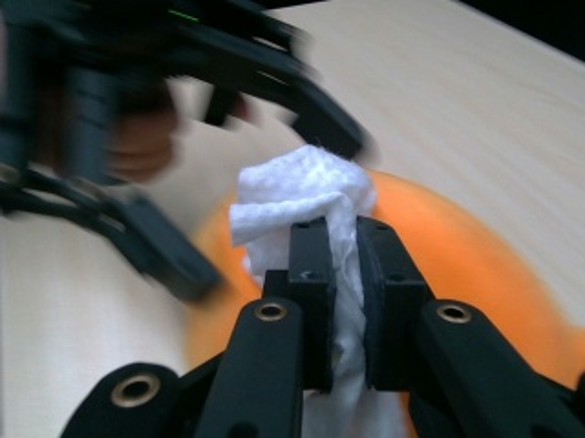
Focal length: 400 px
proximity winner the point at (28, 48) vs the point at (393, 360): the point at (393, 360)
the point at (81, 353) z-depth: 8.2 inches
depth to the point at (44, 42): 5.2 inches
